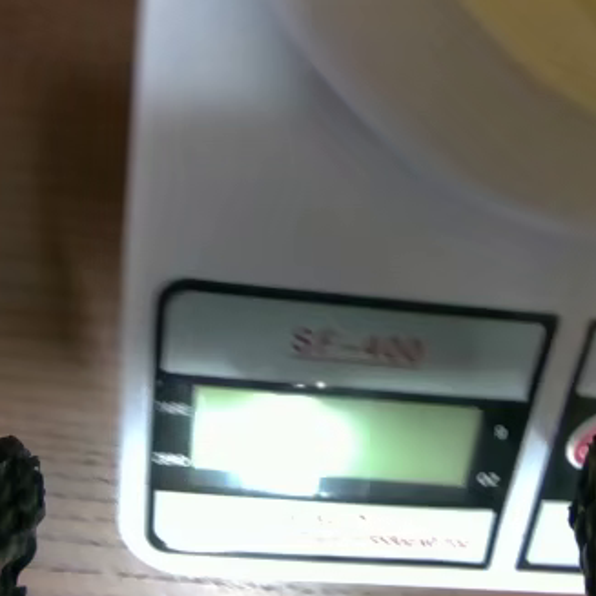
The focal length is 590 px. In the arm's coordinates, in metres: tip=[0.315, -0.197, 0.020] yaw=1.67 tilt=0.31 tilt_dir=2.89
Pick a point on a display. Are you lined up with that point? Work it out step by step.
Display: at (281, 438)
Spot straight below the gripper: (304, 451)
Error right in the image ≈ -0.004 m
Error up in the image ≈ 0.002 m
Image right, in the arm's axes = (cos(yaw), sin(yaw)) = (cos(1.67), sin(1.67)) = (-0.099, 0.995)
Image up, in the arm's axes = (-sin(yaw), cos(yaw)) = (-0.995, -0.099)
Move = error right × image right + error up × image up = -0.004 × (-0.099, 0.995) + 0.002 × (-0.995, -0.099) = (-0.002, -0.004) m
Target = tip + move = (0.315, -0.197) + (-0.002, -0.004) = (0.313, -0.201) m
Distance to move = √((-0.002)² + (-0.004)²) = 0.004 m
Lined up (within 0.02 m)? 0.004 < 0.02, so yes
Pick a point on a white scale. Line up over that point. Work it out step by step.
White scale: at (390, 330)
Spot straight below the gripper: (304, 451)
Error right in the image ≈ 0.014 m
Error up in the image ≈ 0.024 m
Image right, in the arm's axes = (cos(yaw), sin(yaw)) = (cos(1.67), sin(1.67)) = (-0.099, 0.995)
Image up, in the arm's axes = (-sin(yaw), cos(yaw)) = (-0.995, -0.099)
Move = error right × image right + error up × image up = 0.014 × (-0.099, 0.995) + 0.024 × (-0.995, -0.099) = (-0.025, 0.012) m
Target = tip + move = (0.315, -0.197) + (-0.025, 0.012) = (0.290, -0.185) m
Distance to move = √((-0.025)² + 0.012²) = 0.028 m
Lined up before moving (within 0.02 m)? 0.028 ≥ 0.02, so no
